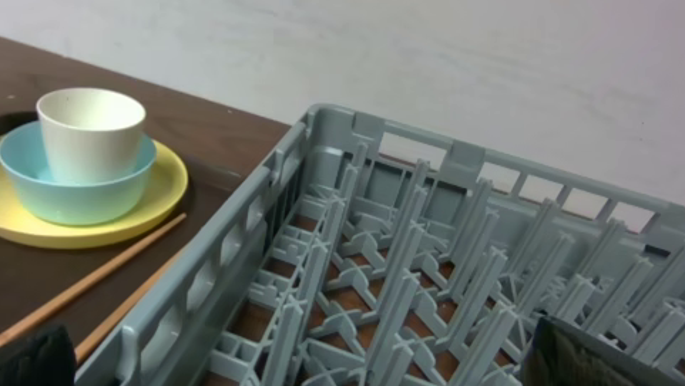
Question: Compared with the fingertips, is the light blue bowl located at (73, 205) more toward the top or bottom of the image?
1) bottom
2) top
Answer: 2

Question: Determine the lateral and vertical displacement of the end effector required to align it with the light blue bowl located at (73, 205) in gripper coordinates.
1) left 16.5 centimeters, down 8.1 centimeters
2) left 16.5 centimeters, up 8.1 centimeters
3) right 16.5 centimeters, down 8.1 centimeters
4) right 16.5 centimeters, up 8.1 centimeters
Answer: 1

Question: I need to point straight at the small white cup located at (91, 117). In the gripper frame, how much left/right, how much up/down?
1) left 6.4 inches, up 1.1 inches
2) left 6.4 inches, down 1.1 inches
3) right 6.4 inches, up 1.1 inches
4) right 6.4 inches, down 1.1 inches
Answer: 2

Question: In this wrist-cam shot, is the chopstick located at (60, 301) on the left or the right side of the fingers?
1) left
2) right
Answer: 1

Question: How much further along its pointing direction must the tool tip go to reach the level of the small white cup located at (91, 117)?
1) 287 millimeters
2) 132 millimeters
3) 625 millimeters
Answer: 1

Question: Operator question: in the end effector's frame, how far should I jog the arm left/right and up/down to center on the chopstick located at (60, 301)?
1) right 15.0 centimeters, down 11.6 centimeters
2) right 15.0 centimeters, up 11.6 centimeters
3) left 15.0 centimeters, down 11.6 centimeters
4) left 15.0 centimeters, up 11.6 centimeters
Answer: 3

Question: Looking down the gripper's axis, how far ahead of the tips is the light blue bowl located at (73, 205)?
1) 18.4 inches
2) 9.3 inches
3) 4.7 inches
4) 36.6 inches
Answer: 2

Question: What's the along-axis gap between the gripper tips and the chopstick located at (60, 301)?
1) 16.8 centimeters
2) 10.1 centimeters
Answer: 1

